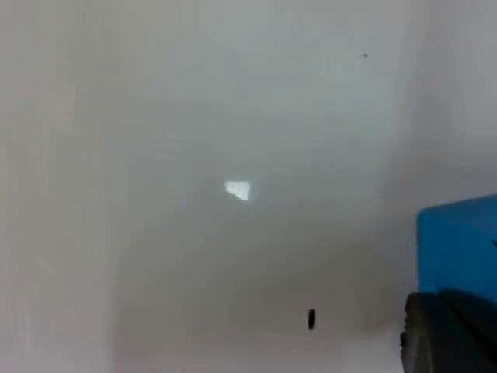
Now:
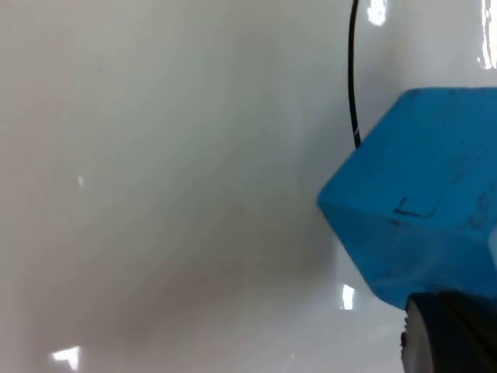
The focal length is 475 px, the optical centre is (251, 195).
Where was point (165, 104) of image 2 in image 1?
out of view
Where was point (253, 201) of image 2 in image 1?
out of view
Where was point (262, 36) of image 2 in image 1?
out of view
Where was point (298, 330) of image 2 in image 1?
out of view
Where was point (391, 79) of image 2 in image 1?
out of view
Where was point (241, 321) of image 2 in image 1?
out of view
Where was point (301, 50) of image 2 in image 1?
out of view
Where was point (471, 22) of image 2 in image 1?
out of view
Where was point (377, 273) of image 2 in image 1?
out of view
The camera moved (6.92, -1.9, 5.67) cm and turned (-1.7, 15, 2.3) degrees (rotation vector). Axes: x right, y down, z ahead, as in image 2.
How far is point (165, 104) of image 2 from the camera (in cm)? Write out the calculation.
In image 1: out of view, so can't triangulate
Depth ≈ 11.2 cm
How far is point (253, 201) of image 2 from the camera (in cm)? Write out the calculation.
In image 1: out of view, so can't triangulate
Depth ≈ 13.1 cm
